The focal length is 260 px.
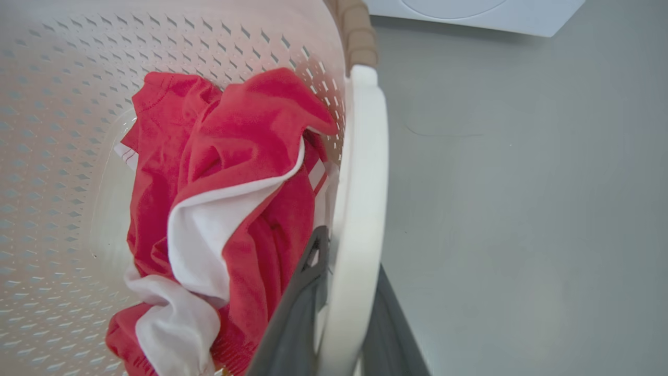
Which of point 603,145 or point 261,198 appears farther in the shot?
point 603,145

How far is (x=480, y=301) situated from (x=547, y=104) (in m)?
0.174

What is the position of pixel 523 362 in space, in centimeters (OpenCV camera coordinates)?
(14.7, 12.0, 19.1)

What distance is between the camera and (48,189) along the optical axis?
0.209m

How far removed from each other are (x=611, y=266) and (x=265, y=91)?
0.284m

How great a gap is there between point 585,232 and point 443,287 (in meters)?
0.121

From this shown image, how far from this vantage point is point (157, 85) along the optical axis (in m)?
0.200

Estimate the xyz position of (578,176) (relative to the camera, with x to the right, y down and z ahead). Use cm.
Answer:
(20.1, -2.5, 20.2)

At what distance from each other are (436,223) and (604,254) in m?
0.133

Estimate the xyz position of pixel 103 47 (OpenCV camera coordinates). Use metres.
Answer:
(-0.176, -0.122, 0.188)

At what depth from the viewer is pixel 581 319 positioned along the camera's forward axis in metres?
0.191

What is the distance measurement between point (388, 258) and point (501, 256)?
9.1 cm

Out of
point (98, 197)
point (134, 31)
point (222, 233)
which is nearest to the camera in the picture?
point (222, 233)

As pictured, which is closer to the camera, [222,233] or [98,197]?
[222,233]

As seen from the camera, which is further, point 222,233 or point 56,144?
point 56,144

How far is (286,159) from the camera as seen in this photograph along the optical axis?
4.85 inches

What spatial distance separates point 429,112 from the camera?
22.3 cm

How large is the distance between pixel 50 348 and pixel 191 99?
0.200 metres

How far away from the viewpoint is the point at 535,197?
0.675ft

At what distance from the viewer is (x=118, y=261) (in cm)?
22.7

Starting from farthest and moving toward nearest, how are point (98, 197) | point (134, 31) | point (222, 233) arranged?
point (98, 197) → point (134, 31) → point (222, 233)

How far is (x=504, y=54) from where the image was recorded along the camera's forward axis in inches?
8.63

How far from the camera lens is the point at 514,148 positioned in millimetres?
211
